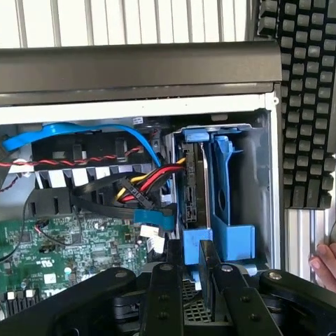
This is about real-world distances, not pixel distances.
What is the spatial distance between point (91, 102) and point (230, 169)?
15.5cm

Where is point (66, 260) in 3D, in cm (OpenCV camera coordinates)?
(-12.4, 11.3, 33.5)

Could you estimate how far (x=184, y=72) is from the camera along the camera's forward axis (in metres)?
0.179

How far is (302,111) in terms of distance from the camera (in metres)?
0.337

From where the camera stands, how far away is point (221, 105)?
0.606 ft

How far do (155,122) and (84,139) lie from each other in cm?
7.3

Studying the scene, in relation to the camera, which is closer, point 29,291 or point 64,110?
point 64,110

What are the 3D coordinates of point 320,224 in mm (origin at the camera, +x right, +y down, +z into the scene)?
(218, 81, 389)

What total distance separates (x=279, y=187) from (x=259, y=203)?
0.108 ft

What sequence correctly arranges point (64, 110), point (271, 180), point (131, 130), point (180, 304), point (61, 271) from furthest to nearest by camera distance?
point (61, 271) → point (131, 130) → point (271, 180) → point (64, 110) → point (180, 304)

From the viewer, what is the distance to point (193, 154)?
198mm

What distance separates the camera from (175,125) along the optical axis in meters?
0.214

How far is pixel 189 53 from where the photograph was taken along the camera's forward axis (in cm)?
17.9

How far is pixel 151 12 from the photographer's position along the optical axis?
13.58 inches

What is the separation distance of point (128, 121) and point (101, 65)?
2.13 inches

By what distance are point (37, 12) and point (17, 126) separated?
0.218m

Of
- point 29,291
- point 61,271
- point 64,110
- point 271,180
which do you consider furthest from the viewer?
point 61,271

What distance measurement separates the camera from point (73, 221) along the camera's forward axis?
33.2 cm

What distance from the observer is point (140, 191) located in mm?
162

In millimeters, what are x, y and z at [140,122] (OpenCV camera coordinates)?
(-21, -34, 210)

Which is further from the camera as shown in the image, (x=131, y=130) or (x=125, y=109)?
(x=131, y=130)

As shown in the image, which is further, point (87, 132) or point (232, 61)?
point (87, 132)

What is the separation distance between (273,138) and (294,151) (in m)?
0.168
